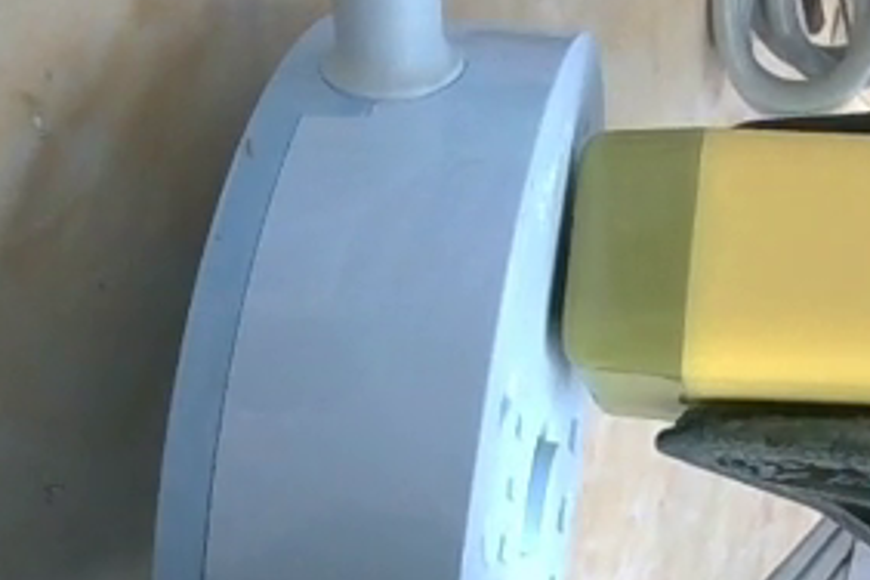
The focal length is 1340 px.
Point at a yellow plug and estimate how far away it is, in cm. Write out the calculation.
Position in the image: (788, 257)
Edge pixels: (794, 134), (794, 402)
Size in pixels = 402 - 134 = 268 px
Actual size ≈ 2.8 cm
Depth = focal length · actual size / size in pixels = 1340 · 2.8 / 268 = 14.0 cm
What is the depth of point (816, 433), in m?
0.151
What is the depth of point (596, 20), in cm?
24.8
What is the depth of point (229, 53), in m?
0.156
